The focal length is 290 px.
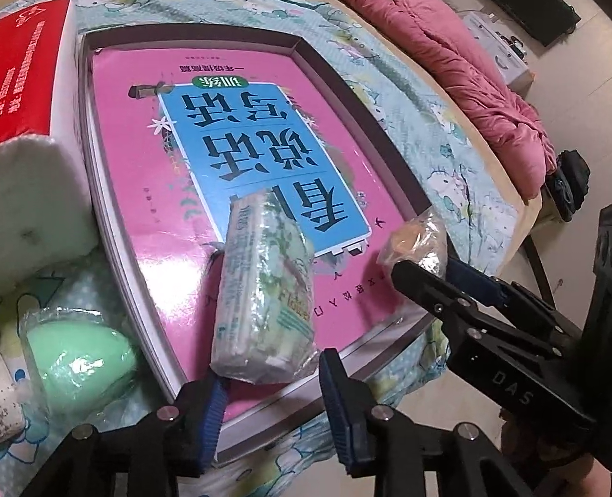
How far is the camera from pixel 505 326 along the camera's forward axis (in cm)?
11.2

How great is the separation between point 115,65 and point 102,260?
0.168 m

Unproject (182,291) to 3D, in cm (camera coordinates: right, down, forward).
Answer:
(-6.1, 2.1, 13.5)

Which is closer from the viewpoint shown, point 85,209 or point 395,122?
point 85,209

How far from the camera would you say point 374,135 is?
25.0 cm

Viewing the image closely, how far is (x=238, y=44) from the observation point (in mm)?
240

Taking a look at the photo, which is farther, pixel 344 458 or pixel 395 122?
pixel 395 122

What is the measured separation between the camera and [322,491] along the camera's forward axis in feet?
1.951

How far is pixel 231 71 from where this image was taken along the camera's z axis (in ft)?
0.741

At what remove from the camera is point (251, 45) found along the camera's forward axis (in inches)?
9.78

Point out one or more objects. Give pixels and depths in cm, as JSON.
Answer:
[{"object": "shallow box", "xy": [309, 51], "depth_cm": 26.7}, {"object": "green-printed tissue pack", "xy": [266, 292], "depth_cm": 10.3}]

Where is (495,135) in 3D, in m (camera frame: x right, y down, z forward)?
(0.446, -0.274, 0.547)

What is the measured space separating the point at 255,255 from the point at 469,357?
0.095m

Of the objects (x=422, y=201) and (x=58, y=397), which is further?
(x=422, y=201)

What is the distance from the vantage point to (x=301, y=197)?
198 millimetres

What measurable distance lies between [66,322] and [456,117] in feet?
2.211

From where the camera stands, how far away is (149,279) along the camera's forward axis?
0.423 ft

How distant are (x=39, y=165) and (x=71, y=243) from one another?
0.184 feet
